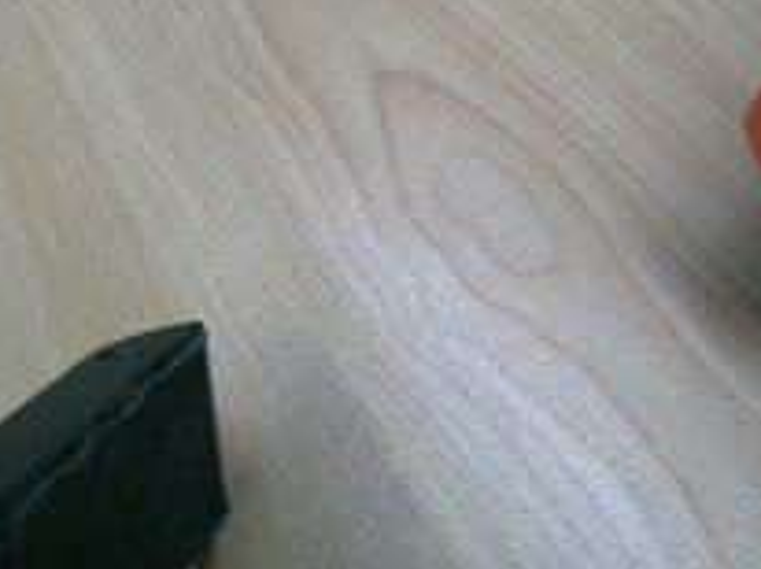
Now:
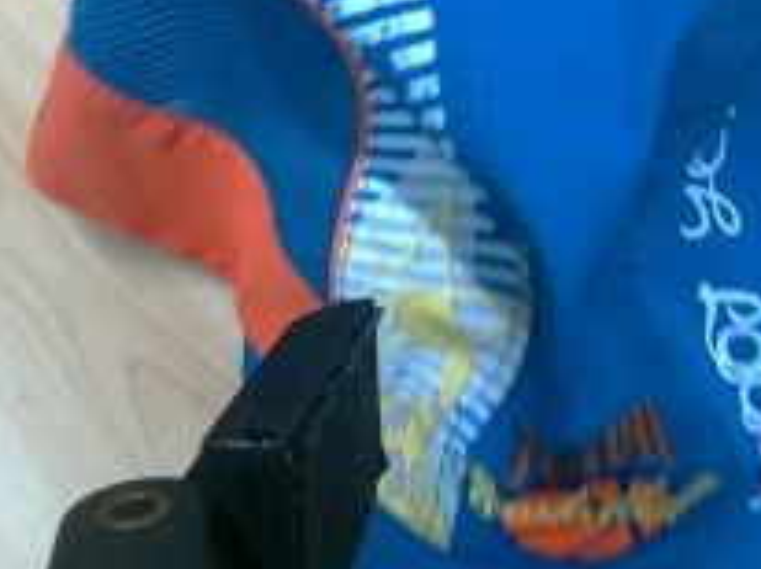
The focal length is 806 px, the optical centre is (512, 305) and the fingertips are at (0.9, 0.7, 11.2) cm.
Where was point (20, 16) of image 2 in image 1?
[586, 19]
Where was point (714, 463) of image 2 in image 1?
out of view
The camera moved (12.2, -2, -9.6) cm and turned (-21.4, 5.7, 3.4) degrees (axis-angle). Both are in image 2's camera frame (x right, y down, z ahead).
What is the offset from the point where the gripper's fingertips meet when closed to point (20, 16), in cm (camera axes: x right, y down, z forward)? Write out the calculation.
Match in image 1: (586, 19)
Lens distortion: small
With the camera's turn undone = (586, 19) rotated by (21.4, -5.7, -3.4) degrees = (481, -395)
Parallax in x = 481 − 20 = 461 px
Pixels from centre = 481 − 512 = -31 px
Depth = (focal length × move right − pixels from centre × move ahead) ÷ parallax = (806 × 12.2 − (-31) × (-9.6)) ÷ 461 = (9833.2 − 297.6) ÷ 461 = 9535.6 ÷ 461 = 20.7 cm
Right of the camera ≈ -12.8 cm
Down from the camera ≈ -7.5 cm
Offset = (right, down, depth) − fingertips = (-12.8, -7.5, 20.7) − (0.9, 0.7, 11.2) = (-13.7, -8.2, 9.5) cm
Between the fingers? no
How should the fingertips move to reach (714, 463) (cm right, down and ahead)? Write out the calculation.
Match in image 1: out of view, so can't triangulate
Depth ≈ 14.4 cm
Right of the camera = (x − centre x) × depth ÷ focal length = (714 − 512) × 14.4 ÷ 806 = 3.6 cm
Down from the camera = (y − centre y) × depth ÷ focal length = (463 − 305) × 14.4 ÷ 806 = 2.8 cm
Offset = (right, down, depth) − fingertips = (3.6, 2.8, 14.4) − (0.9, 0.7, 11.2) = (2.7, 2.1, 3.2) cm
Between the fingers? no
